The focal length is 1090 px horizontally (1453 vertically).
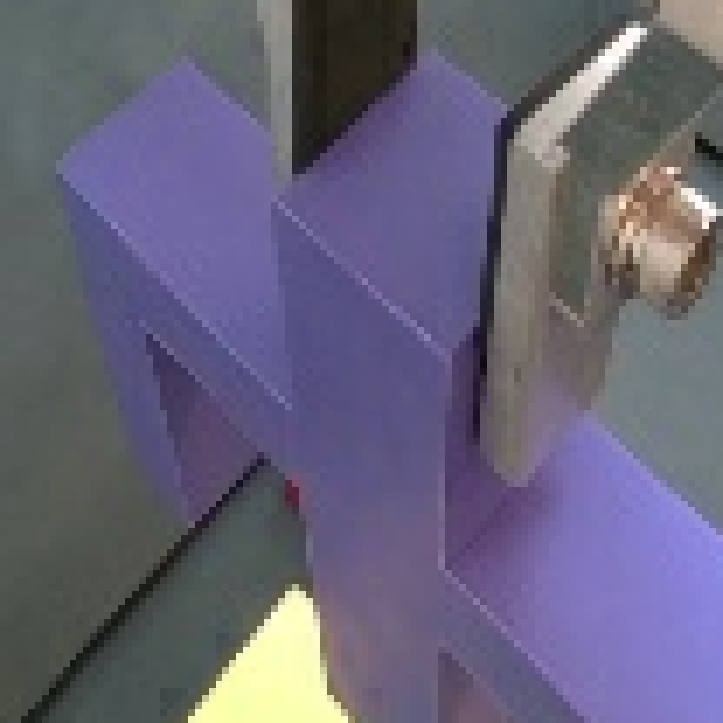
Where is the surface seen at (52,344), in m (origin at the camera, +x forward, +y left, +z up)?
(0.465, 0.131, 0.005)

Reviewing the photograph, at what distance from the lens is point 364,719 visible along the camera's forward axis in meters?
0.218

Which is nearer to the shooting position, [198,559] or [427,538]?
[427,538]

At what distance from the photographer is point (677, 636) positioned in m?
0.154

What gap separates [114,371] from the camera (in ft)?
0.789

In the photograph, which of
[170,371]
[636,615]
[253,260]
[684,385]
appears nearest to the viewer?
[636,615]

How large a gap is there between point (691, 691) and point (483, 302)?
5.2 centimetres

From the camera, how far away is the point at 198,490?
252 millimetres

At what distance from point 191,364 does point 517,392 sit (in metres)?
0.083

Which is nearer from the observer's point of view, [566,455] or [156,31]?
[566,455]

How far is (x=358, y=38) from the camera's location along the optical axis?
149mm

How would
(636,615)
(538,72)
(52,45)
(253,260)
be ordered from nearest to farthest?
(636,615) < (253,260) < (52,45) < (538,72)

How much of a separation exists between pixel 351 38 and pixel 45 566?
348mm

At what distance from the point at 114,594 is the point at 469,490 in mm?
345

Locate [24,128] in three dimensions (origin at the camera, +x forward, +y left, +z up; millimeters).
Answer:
(467, 142, 72)

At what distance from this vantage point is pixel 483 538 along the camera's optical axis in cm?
16.3

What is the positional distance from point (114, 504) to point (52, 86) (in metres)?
0.136

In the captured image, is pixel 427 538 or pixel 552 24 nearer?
pixel 427 538

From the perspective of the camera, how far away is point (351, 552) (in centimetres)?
18.3

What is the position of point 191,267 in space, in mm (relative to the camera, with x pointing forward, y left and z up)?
(194, 30, 12)

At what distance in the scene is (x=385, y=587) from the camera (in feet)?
0.588

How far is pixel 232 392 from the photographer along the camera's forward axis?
0.192m

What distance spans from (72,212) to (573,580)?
0.112m
